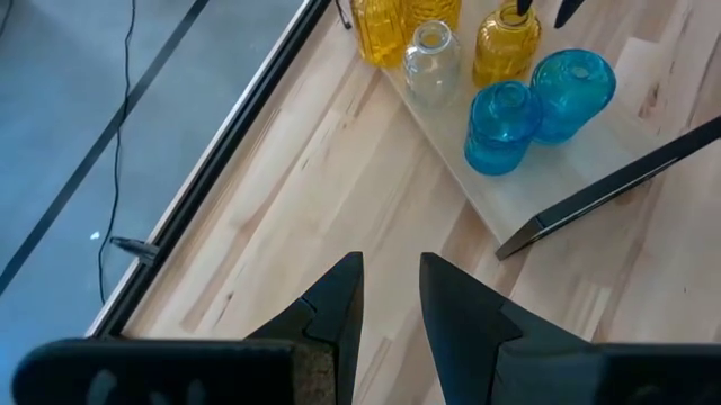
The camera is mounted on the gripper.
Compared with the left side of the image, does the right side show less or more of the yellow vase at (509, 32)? More
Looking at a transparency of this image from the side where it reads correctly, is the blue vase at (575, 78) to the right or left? Right
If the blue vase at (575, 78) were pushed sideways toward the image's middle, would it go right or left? Left
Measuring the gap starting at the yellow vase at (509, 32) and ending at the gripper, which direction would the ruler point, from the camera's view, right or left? Left
